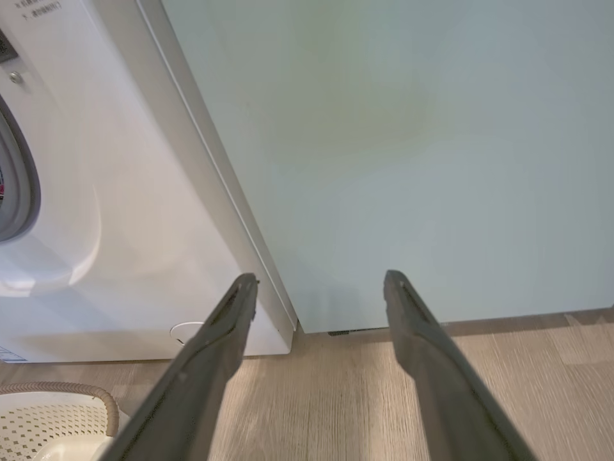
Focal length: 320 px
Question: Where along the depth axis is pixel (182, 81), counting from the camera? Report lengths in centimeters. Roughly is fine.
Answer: about 22 centimeters

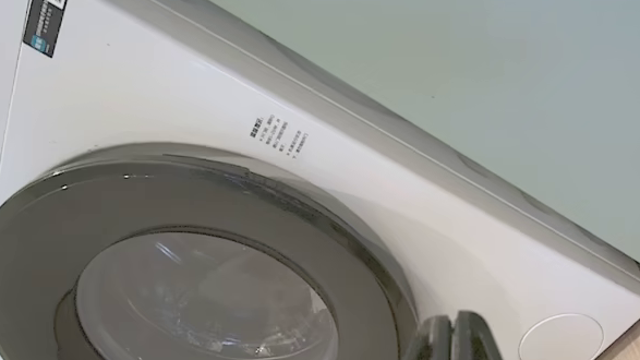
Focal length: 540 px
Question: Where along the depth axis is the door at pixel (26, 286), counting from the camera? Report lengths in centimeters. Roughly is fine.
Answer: about 65 centimeters

